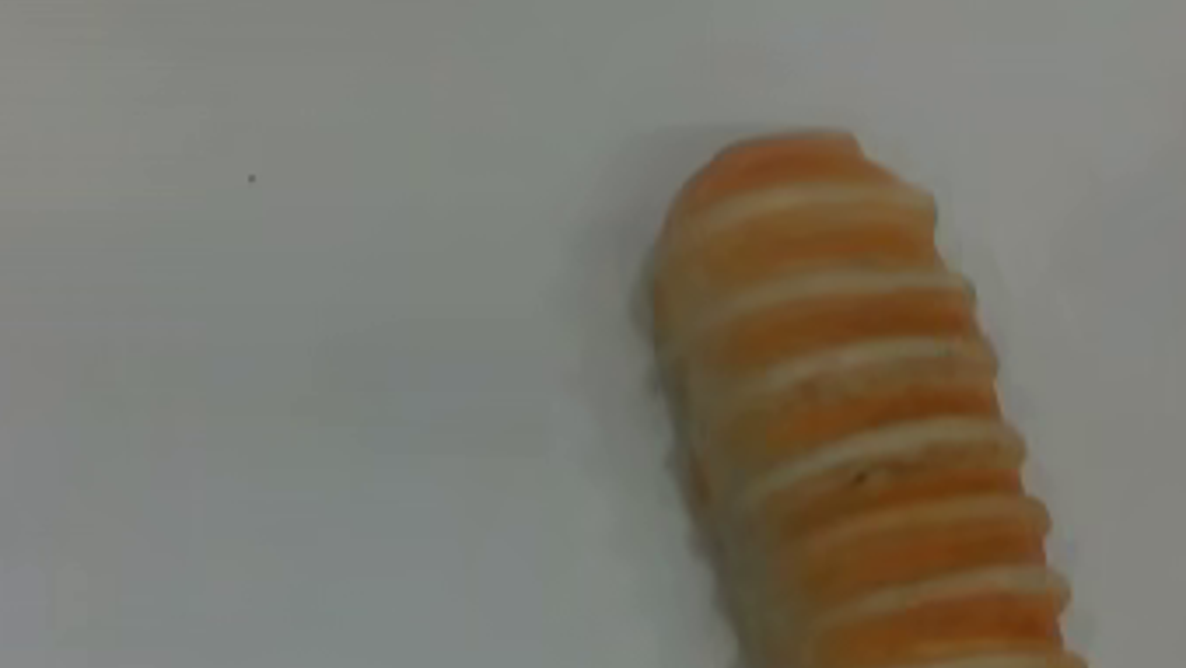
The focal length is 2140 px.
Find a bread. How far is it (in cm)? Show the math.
Location: (876, 526)
Edge pixels: (709, 538), (1017, 436)
Size in the image = sqrt((1017 - 709)^2 + (538 - 436)^2) = 324 px
True size: about 5.7 cm
Distance from the camera = focal length * true size / size in the image = 2140 * 5.7 / 324 = 37.6 cm
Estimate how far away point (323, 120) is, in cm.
41.9
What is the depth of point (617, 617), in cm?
38.6
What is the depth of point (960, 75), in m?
0.445
